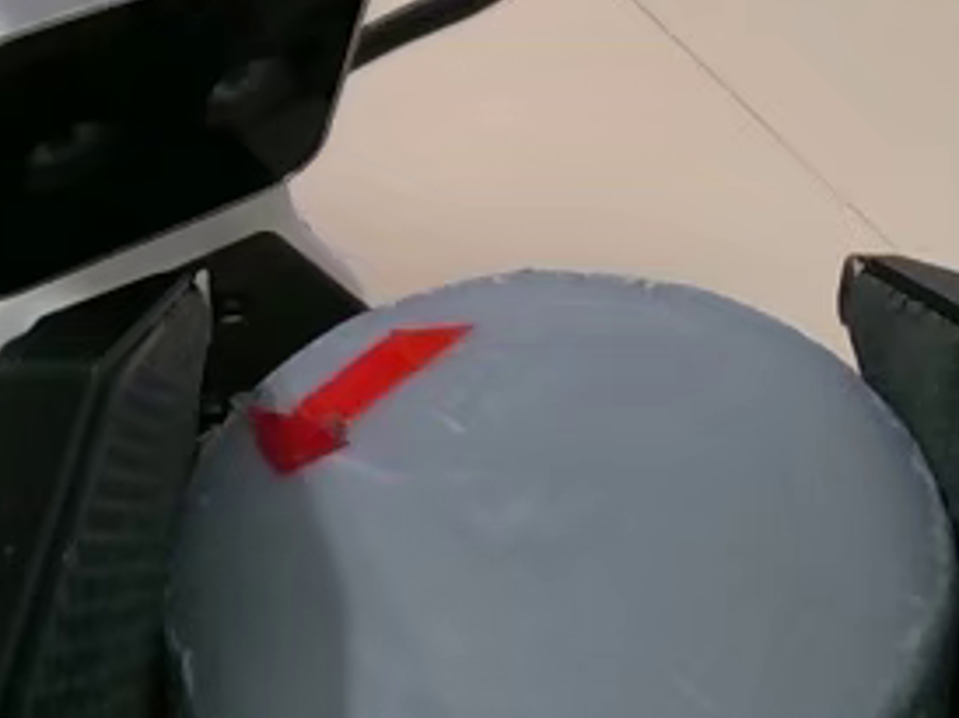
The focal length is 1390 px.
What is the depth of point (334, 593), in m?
0.079
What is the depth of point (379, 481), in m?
0.084
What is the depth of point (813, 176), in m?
0.465
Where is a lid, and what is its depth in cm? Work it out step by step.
Position in the image: (565, 674)
Edges: (173, 626), (950, 626)
Apparent size = 950 - 173 = 777 px
Actual size ≈ 4.4 cm
Depth = focal length × actual size / apparent size = 1390 × 4.4 / 777 = 7.9 cm
